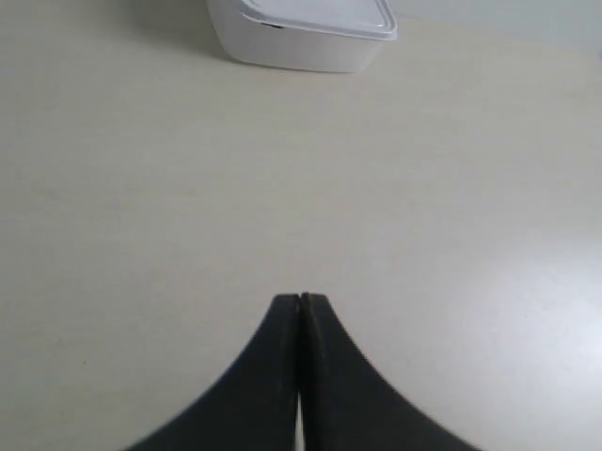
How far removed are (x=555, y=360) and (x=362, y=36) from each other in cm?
35.8

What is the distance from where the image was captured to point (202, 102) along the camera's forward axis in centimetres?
41.6

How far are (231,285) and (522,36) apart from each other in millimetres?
667

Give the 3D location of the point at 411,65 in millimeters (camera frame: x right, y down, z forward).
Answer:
(143, -178, 595)

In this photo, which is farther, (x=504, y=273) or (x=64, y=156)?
(x=504, y=273)

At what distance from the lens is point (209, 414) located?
0.066 meters

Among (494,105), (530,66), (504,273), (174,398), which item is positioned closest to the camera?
(174,398)

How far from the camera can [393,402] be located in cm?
7.1

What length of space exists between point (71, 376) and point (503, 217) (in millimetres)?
434

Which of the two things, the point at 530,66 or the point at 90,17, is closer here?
the point at 90,17

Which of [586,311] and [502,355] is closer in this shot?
[502,355]

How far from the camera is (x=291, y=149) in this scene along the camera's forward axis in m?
0.431

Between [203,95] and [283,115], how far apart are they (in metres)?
0.078

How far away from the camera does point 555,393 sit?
1.328ft

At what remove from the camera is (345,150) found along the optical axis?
0.461m

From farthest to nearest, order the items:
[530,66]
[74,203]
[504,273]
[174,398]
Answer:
1. [530,66]
2. [504,273]
3. [74,203]
4. [174,398]

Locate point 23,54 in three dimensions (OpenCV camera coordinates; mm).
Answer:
(-215, -118, 364)

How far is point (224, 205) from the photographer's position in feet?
1.208

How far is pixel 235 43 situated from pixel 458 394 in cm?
36.2

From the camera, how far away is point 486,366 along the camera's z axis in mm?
390

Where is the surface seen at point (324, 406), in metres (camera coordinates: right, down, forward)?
(0.004, 0.030, 0.070)

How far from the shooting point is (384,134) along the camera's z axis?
49.8 centimetres

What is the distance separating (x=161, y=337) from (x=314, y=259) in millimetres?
135
